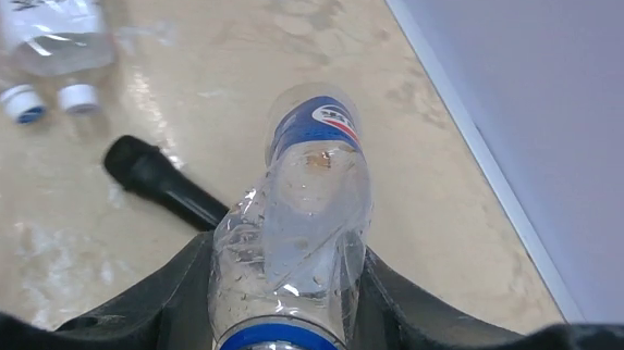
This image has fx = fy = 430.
Query: If a fog effect that thickens with distance were added to this image, which of the bottle at 289,246 or the white cap at 22,102 would look more washed out?
Result: the white cap
Query: Would shifting the bottle at 289,246 a little to the left in the picture bring it closer to the white cap at 22,102 there?
Result: yes
Query: If the image's left-right axis were reversed, which side of the white cap at 22,102 would the bottle at 289,246 be on: left or right?
Result: left
